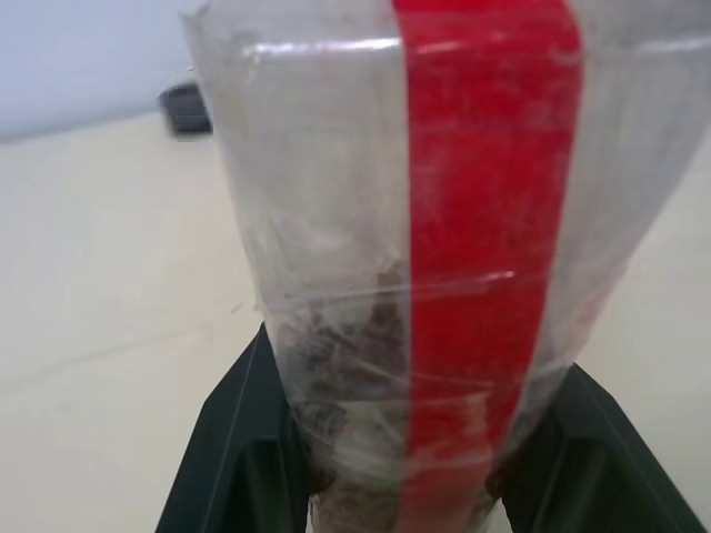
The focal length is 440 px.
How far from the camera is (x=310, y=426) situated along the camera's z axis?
60 millimetres

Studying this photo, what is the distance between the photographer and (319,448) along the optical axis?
61 mm

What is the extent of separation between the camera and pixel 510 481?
6.8cm

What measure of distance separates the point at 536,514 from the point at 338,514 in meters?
0.031

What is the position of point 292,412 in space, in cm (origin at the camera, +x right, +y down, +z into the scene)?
(-0.9, 2.0, 6.1)

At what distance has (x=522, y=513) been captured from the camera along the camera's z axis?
0.068 m

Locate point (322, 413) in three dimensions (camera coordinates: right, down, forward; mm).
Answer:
(-4, 20, 59)

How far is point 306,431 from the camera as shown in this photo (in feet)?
0.199

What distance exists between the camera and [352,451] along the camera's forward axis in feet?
0.194

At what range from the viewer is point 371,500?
0.207ft

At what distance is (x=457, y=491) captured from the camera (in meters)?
0.062

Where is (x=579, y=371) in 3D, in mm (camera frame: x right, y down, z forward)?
(37, 17, 71)

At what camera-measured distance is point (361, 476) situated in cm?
6.1
